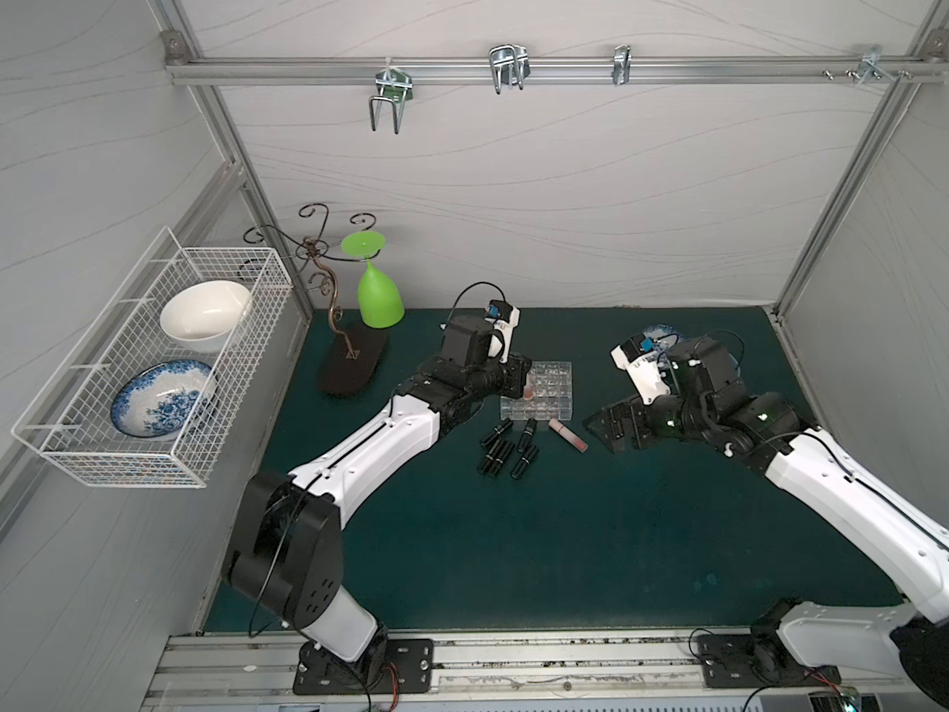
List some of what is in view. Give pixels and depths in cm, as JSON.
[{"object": "copper scroll glass stand", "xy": [351, 365], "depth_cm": 111.4}]
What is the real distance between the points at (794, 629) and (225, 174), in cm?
115.5
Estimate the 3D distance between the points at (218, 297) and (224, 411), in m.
0.184
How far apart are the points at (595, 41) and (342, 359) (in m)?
0.798
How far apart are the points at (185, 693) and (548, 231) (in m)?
1.019
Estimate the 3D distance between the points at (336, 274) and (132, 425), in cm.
44.4
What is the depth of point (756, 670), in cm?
73.2
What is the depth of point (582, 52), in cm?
83.5
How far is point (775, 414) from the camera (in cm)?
53.4
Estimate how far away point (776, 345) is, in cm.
118.7
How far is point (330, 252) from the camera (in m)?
0.889
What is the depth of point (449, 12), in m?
0.784
